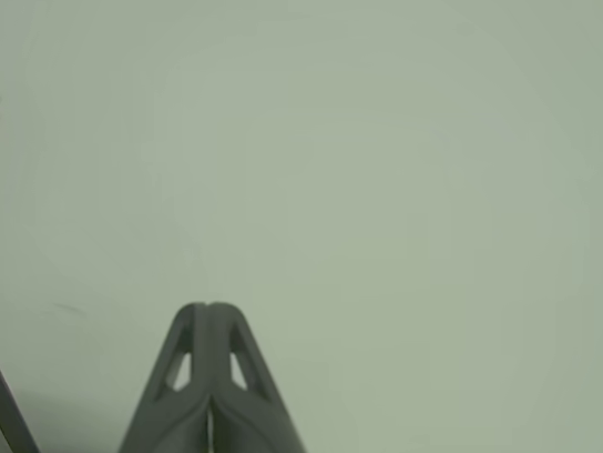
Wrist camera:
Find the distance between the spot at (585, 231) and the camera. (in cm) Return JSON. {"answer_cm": 60.0}
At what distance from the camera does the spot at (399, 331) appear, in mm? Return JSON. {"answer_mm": 674}
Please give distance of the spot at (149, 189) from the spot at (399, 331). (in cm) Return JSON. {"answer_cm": 33.9}
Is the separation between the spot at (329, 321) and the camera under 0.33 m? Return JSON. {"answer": false}
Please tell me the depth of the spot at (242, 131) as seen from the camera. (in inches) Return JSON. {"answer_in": 21.8}
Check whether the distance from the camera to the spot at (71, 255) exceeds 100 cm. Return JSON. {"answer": false}
